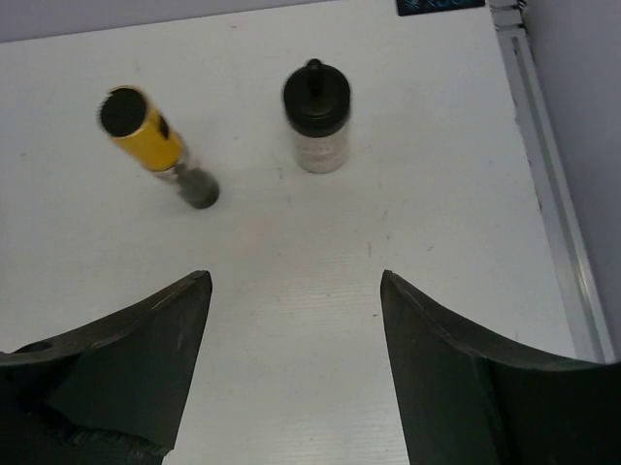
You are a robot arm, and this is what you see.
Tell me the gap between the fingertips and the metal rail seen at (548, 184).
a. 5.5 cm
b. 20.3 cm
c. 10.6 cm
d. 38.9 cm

d. 38.9 cm

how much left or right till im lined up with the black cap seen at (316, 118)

Right 1.0 cm

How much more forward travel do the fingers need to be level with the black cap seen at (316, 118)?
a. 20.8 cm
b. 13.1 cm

a. 20.8 cm

